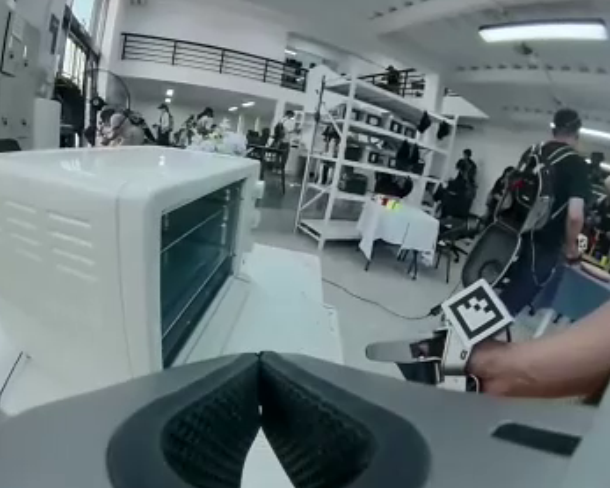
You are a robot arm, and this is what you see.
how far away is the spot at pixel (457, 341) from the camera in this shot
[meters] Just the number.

0.30

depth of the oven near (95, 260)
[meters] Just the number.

0.16

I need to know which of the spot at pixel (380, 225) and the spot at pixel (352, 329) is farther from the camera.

spot at pixel (380, 225)

